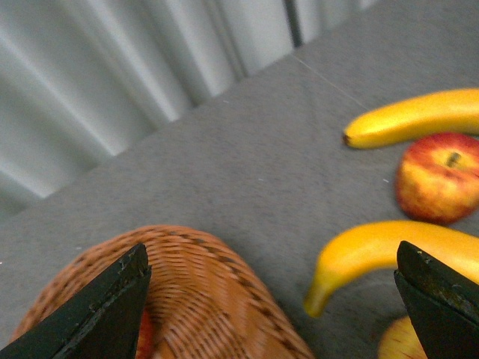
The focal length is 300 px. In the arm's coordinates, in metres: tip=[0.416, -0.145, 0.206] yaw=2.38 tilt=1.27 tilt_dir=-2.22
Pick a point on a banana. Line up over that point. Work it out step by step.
Banana: pixel (451, 110)
Spot straight below the gripper: (324, 356)
Gap right in the picture ~ 0.157 m
Gap up in the picture ~ 0.189 m
Picture right, in the arm's axes = (cos(yaw), sin(yaw)) = (cos(2.38), sin(2.38)) = (-0.724, 0.690)
Picture up, in the arm's axes = (-sin(yaw), cos(yaw)) = (-0.690, -0.724)
Move = gap right * picture right + gap up * picture up = 0.157 * (-0.724, 0.690) + 0.189 * (-0.690, -0.724) = (-0.244, -0.029) m
Target = tip + move = (0.416, -0.145) + (-0.244, -0.029) = (0.172, -0.174) m
Length of the move = sqrt((-0.244)**2 + (-0.029)**2) = 0.246 m
Already lined up (within 0.02 m)? 0.246 >= 0.02, so no
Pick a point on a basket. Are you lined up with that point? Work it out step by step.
Basket: pixel (210, 308)
Spot straight below the gripper: (324, 356)
Gap right in the picture ~ -0.092 m
Gap up in the picture ~ 0.041 m
Picture right, in the arm's axes = (cos(yaw), sin(yaw)) = (cos(2.38), sin(2.38)) = (-0.724, 0.690)
Picture up, in the arm's axes = (-sin(yaw), cos(yaw)) = (-0.690, -0.724)
Move = gap right * picture right + gap up * picture up = -0.092 * (-0.724, 0.690) + 0.041 * (-0.690, -0.724) = (0.038, -0.093) m
Target = tip + move = (0.416, -0.145) + (0.038, -0.093) = (0.454, -0.238) m
Length of the move = sqrt(0.038**2 + (-0.093)**2) = 0.100 m
Lined up (within 0.02 m)? 0.100 >= 0.02, so no
